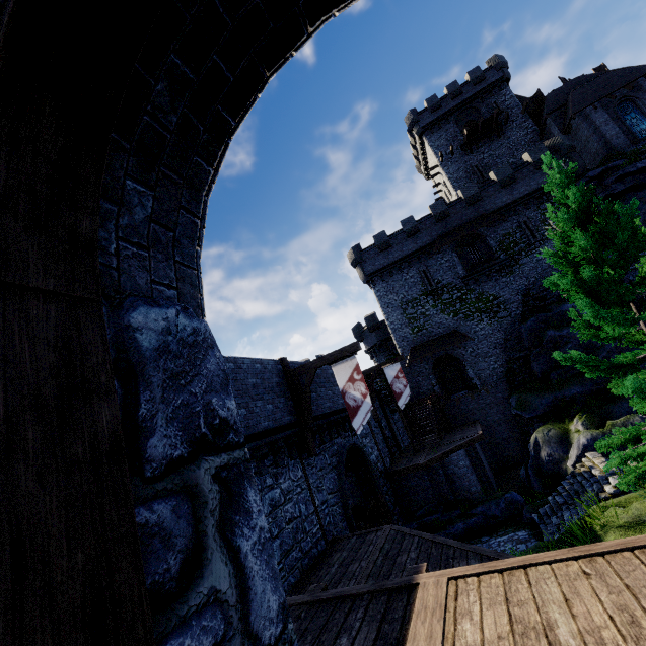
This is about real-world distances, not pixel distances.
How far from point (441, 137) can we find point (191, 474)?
4581 centimetres

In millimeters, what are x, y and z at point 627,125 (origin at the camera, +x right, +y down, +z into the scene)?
(24843, -16151, 26563)

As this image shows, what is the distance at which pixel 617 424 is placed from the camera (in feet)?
47.6

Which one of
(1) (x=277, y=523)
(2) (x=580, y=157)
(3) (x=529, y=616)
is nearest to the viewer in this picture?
(3) (x=529, y=616)

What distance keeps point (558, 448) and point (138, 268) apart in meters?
24.4

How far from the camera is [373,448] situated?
66.8 ft

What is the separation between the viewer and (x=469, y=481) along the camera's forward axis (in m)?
19.6

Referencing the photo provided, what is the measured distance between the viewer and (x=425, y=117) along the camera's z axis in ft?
128

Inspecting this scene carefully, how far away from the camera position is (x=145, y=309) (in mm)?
1569

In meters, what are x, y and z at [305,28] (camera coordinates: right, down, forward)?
(-0.10, -1.74, 1.92)

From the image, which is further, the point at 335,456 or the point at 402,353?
the point at 402,353

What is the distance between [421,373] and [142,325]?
30.9 m

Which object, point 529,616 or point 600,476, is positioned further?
point 600,476

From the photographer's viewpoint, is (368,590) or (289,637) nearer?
(289,637)

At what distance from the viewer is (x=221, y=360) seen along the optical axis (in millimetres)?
1942

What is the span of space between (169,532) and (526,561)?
367cm

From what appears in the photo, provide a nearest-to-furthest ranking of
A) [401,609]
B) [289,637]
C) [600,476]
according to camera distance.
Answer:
[289,637] → [401,609] → [600,476]

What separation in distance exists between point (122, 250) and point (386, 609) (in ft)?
13.4

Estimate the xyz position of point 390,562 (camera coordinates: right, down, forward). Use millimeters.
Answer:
(1852, 6521, 8837)

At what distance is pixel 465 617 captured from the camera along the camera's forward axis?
2842 mm

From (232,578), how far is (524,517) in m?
19.4

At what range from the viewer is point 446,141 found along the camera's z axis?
38.1 metres

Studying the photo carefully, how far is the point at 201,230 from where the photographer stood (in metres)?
2.08
